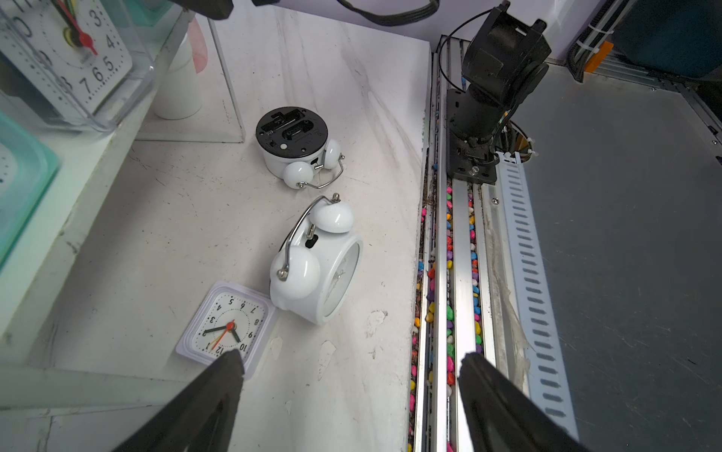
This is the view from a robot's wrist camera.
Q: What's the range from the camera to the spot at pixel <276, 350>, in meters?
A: 0.235 m
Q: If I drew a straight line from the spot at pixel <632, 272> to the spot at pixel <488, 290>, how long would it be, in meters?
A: 0.202 m
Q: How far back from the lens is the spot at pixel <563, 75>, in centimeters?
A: 55.8 cm
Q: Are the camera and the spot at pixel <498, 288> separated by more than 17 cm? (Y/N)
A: Y
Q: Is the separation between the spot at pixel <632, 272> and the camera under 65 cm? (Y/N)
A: Y
